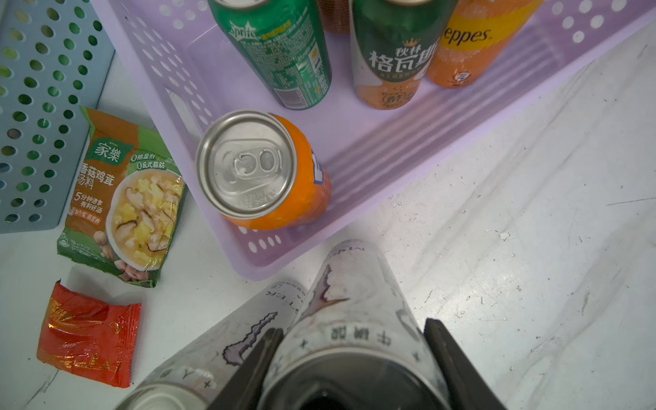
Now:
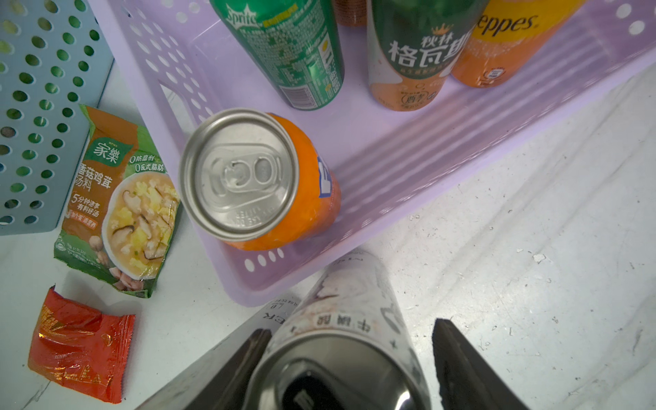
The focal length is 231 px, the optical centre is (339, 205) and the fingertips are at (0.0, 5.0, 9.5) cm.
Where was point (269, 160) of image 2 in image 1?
[272, 152]
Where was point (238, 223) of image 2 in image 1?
[246, 204]
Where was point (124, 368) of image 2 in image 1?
[132, 354]
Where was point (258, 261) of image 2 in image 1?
[259, 244]
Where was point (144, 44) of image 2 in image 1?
[148, 51]
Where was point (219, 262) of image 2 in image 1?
[226, 242]
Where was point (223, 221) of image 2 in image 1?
[233, 204]
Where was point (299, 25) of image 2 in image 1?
[292, 37]
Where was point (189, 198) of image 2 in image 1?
[203, 184]
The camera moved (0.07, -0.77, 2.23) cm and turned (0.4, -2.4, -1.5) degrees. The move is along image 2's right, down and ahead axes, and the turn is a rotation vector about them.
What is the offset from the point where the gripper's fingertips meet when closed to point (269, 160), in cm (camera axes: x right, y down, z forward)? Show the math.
In image 1: (272, 152)
Lens distortion: small
With the camera's turn undone = (272, 152) rotated by (-0.4, 2.4, 1.5) degrees = (284, 153)
Shift in x = 284 − 269 = 15 px
Pixels from centre = 284 − 339 = -55 px
Depth = (focal length × move right − pixels from centre × move ahead) / shift = (231 × 0.07 − (-55) × 2.23) / 15 = (16.17 − (-122.65)) / 15 = 138.82 / 15 = 9.3 cm
Right of the camera = (x − centre x) × depth / focal length = (269 − 339) × 9.3 / 231 = -2.8 cm
Down from the camera = (y − centre y) × depth / focal length = (160 − 205) × 9.3 / 231 = -1.8 cm
Offset = (right, down, depth) − fingertips = (-2.8, -1.8, 9.3) − (0.0, 5.0, 9.5) = (-2.8, -6.8, -0.2) cm
Between the fingers? no
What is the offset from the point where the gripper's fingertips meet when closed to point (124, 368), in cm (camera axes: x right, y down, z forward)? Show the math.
In image 1: (132, 354)
Lens distortion: small
With the camera's turn undone = (132, 354) rotated by (-0.4, 2.4, 1.5) degrees = (144, 346)
Shift in y = 346 − 368 = -22 px
Pixels from centre = 346 − 205 = 141 px
Depth = (focal length × move down − pixels from centre × move ahead) / shift = (231 × (-0.77) − 141 × 2.23) / (-22) = (-177.87 − 314.43) / (-22) = -492.3 / (-22) = 22.4 cm
Right of the camera ≈ -21.0 cm
Down from the camera ≈ 14.8 cm
Offset = (right, down, depth) − fingertips = (-21.0, 14.8, 22.4) − (0.0, 5.0, 9.5) = (-21.0, 9.8, 12.9) cm
Between the fingers? no
